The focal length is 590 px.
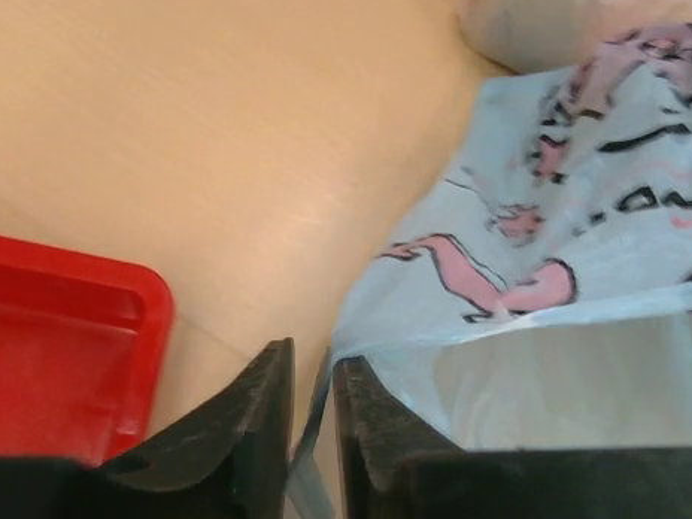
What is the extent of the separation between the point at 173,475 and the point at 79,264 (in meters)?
0.221

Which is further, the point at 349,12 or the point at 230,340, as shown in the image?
the point at 349,12

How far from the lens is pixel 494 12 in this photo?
0.409 meters

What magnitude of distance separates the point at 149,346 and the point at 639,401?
12.48 inches

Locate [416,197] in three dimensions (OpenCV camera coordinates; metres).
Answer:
(0.048, -0.041, 0.398)

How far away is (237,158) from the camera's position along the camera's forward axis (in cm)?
37.5

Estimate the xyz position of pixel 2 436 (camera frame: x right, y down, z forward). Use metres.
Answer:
(-0.181, 0.093, 0.296)

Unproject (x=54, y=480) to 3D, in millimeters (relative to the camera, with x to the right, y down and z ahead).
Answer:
(-17, 13, 32)

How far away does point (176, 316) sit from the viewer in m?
0.338

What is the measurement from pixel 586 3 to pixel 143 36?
0.284m

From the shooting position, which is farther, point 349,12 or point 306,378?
point 349,12

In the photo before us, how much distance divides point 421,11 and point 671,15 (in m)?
0.167

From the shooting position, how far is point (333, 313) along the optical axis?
36.1cm

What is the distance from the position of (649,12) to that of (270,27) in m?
0.245

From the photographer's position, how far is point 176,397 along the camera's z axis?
0.325 meters

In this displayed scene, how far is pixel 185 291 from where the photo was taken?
0.343 meters

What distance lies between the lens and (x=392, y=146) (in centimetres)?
40.6

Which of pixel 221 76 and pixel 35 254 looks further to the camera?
pixel 221 76

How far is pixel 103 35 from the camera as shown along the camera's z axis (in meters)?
0.379

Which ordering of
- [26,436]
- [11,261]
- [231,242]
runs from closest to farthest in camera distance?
[11,261]
[26,436]
[231,242]

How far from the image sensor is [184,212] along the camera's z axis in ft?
1.171

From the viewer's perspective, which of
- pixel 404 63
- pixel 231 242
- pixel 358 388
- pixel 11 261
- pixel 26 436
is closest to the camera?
pixel 358 388

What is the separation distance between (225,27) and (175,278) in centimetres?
17.9
